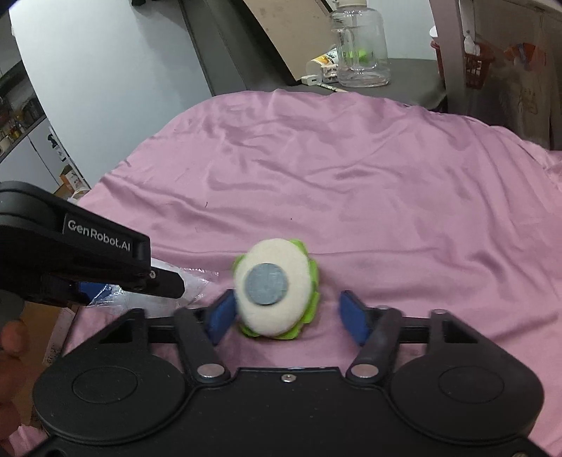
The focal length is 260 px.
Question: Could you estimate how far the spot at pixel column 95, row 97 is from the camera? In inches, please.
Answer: About 37.0 inches.

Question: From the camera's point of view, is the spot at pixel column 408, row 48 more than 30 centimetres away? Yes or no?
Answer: Yes

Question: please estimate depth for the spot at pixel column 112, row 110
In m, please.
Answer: Somewhere near 1.047 metres.

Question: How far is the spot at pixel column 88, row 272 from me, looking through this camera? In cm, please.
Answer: It's about 9.3 centimetres away.

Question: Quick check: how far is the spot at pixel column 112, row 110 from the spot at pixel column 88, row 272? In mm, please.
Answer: The distance is about 1428 millimetres.

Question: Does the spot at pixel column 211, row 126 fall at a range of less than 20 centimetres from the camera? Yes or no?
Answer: No

